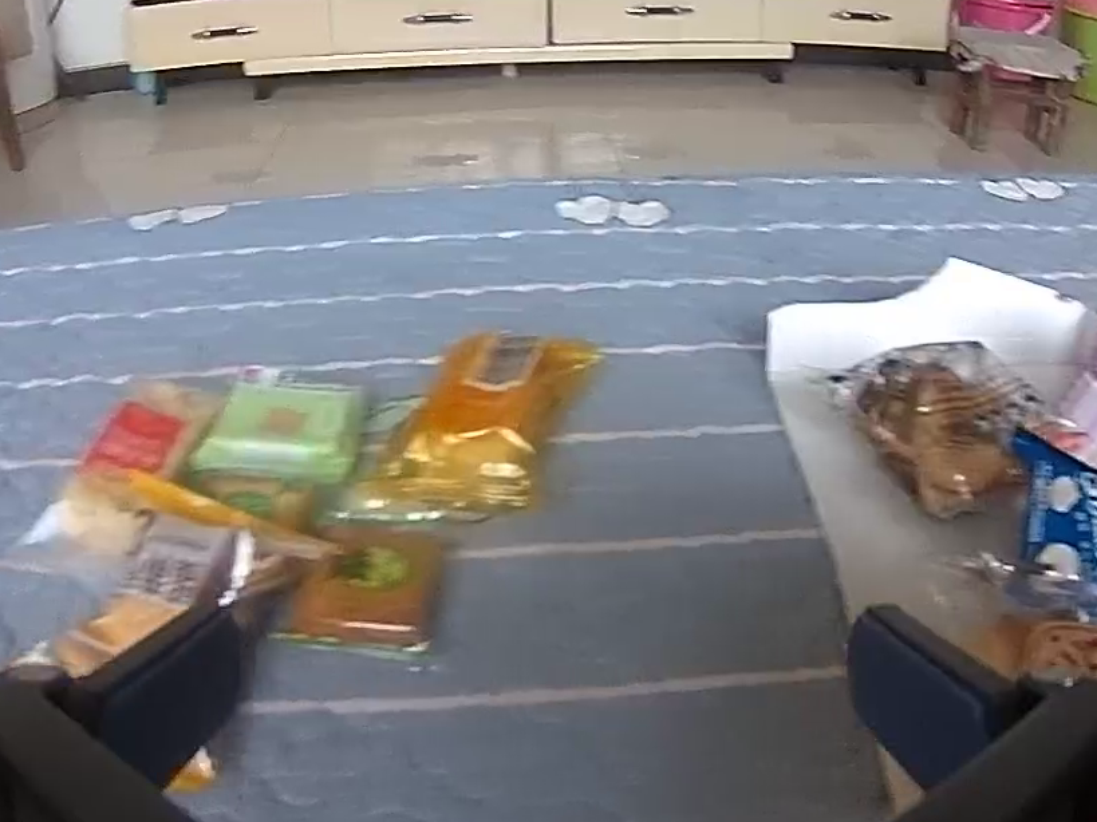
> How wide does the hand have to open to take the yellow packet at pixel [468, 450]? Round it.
2 in.
